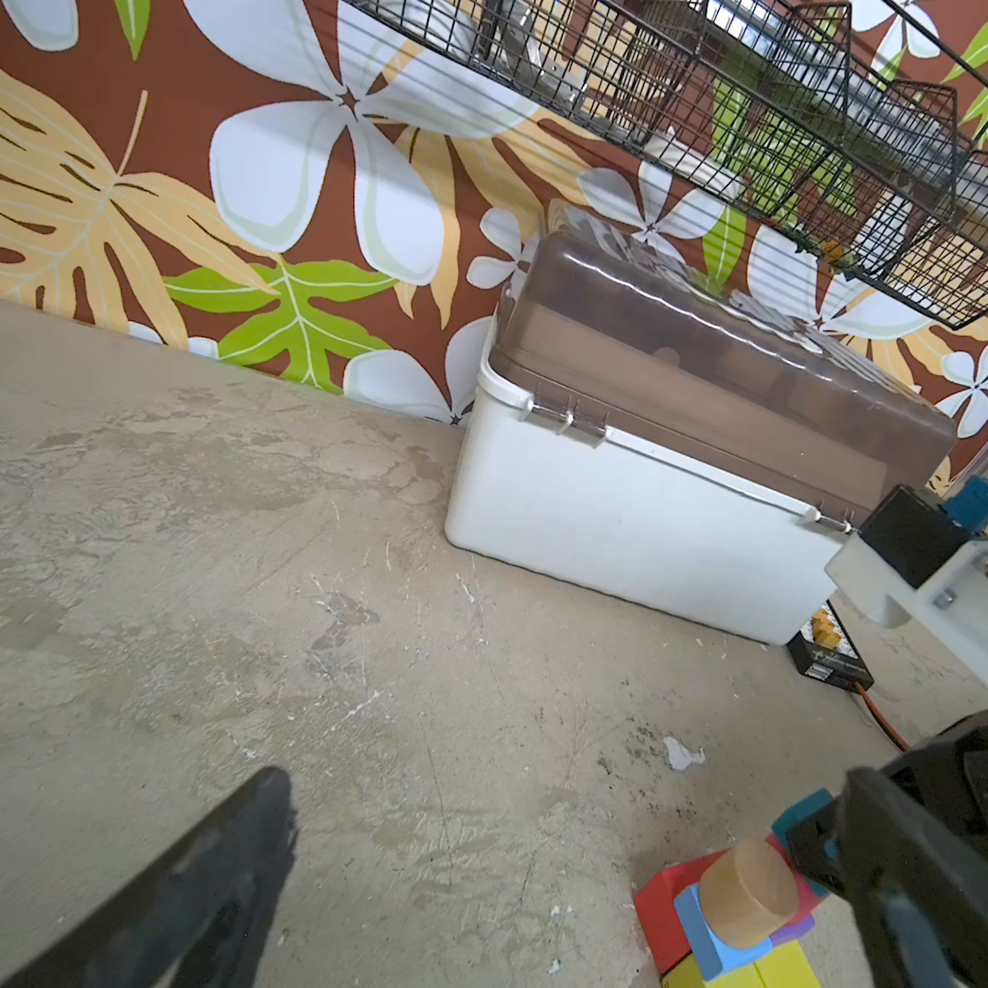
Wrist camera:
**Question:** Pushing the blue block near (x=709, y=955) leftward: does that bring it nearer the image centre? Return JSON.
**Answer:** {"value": "yes"}

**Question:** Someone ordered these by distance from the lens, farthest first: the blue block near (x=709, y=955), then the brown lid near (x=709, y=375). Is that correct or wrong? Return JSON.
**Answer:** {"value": "wrong"}

